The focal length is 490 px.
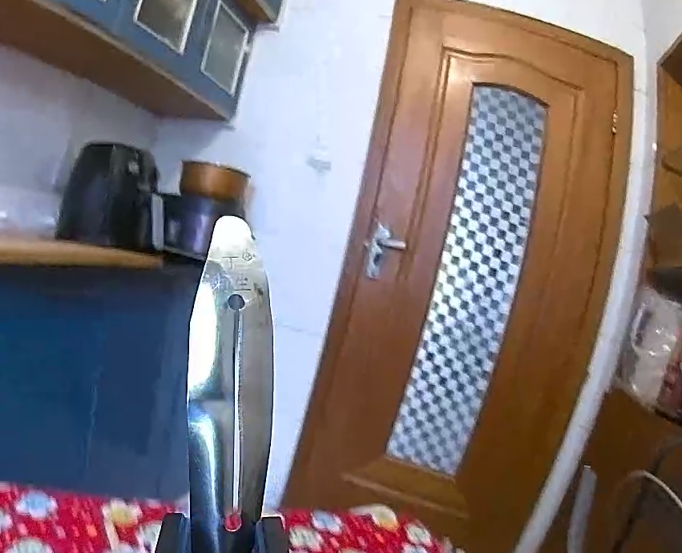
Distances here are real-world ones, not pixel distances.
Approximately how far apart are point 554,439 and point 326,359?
81.3 centimetres

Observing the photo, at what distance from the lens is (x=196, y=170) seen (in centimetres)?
150.0

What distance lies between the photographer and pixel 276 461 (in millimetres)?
1638

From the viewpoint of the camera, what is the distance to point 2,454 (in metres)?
0.658

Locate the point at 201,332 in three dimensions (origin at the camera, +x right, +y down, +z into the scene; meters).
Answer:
(-0.035, 0.014, 0.119)

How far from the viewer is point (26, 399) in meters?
0.712

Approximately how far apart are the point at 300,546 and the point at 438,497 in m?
1.233

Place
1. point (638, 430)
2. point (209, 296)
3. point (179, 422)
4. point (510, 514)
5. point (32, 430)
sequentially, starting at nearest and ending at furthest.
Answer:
point (209, 296) → point (32, 430) → point (638, 430) → point (179, 422) → point (510, 514)

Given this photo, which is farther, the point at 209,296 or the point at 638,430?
the point at 638,430

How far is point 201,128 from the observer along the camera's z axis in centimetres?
174.1

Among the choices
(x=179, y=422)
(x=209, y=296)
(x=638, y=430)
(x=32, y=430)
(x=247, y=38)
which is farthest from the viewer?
(x=247, y=38)

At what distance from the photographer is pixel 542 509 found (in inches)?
56.84

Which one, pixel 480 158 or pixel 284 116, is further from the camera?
pixel 284 116

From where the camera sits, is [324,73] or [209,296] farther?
[324,73]

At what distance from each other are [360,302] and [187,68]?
35.44 inches

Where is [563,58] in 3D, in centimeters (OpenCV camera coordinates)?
(81.9, -81.1, 152.6)

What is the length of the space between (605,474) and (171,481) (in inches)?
52.17

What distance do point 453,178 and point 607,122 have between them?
623 millimetres

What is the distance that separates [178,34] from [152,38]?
126 millimetres

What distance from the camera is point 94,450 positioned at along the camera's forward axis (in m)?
0.937

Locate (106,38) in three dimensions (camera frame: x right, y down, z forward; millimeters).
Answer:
(-502, -608, 1000)

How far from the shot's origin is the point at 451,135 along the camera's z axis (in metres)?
1.577

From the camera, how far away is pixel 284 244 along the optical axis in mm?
1673
